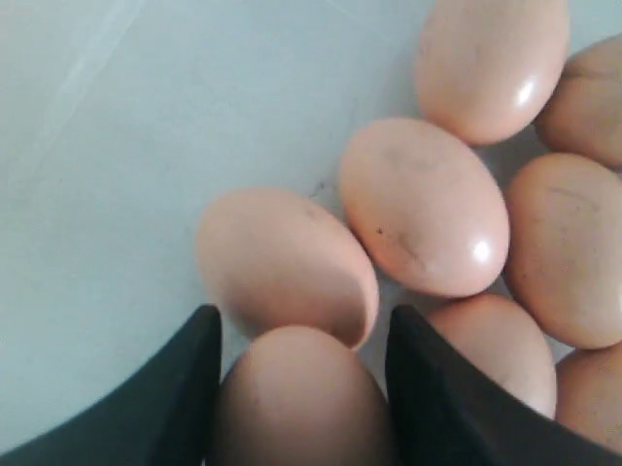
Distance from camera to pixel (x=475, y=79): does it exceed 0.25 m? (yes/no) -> No
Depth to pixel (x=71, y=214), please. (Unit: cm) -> 17.0 cm
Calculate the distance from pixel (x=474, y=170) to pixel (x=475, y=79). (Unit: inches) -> 1.0 in
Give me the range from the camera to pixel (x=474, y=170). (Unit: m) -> 0.137 m
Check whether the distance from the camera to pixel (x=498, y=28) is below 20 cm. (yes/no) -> Yes
